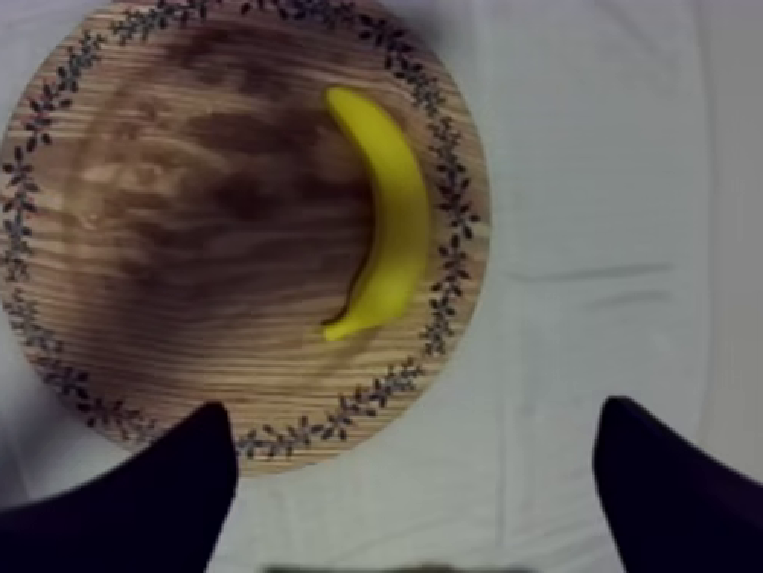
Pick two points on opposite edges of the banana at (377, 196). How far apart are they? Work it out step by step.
Actual size ≈ 12.7 cm
Opposite edges: (376, 327), (379, 106)
Apparent size = √((379 − 376)² + (327 − 106)²) = 221 px
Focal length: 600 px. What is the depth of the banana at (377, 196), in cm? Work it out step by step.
Depth = focal length × actual size / apparent size = 600 × 12.7 / 221 = 34.5 cm
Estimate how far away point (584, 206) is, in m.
0.41
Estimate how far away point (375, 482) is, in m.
0.39
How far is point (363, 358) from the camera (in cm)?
36.1
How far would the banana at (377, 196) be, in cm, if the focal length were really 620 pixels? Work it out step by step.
Depth = focal length × actual size / apparent size = 620 × 12.7 / 221 = 35.6 cm
